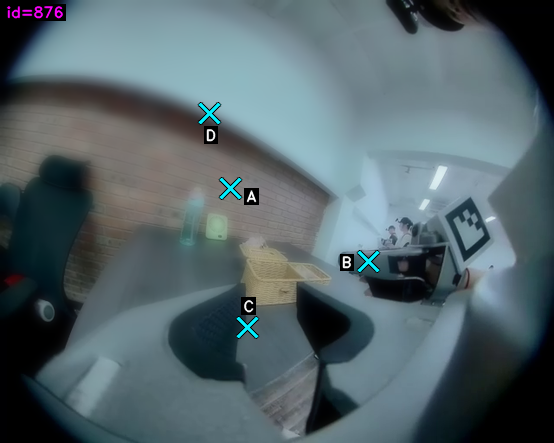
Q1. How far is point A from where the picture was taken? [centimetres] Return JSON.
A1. {"answer_cm": 83.9}

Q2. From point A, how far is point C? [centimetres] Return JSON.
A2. {"answer_cm": 78.8}

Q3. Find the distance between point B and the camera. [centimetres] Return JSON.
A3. {"answer_cm": 13.4}

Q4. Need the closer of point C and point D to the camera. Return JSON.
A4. {"answer": "point C"}

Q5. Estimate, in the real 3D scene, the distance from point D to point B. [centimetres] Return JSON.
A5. {"answer_cm": 87.4}

